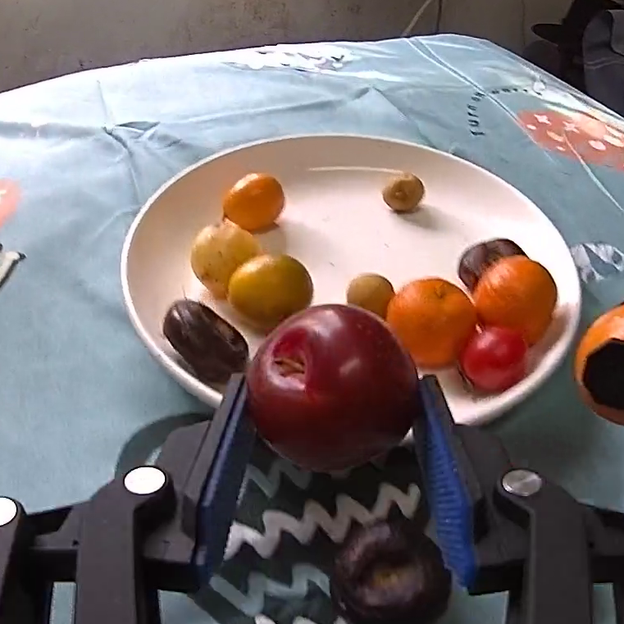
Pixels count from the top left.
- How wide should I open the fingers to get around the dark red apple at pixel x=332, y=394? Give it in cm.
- 3.7 centimeters.
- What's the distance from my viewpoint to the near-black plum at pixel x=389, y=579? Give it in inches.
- 5.9 inches.
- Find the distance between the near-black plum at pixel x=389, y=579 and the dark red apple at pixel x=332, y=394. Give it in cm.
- 10.2 centimeters.
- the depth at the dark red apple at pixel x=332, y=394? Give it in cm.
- 9.9 centimeters.
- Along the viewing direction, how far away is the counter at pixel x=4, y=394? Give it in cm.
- 20.5 centimeters.
